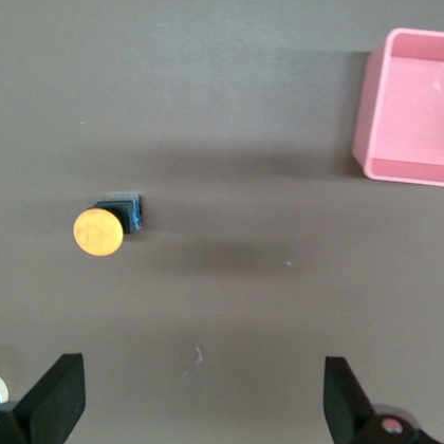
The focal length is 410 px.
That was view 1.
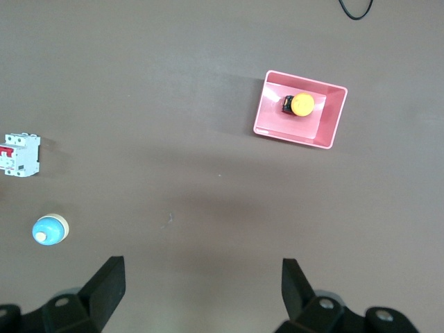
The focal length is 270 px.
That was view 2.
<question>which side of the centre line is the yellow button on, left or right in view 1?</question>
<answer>left</answer>
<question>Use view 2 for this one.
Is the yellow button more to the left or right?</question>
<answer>right</answer>
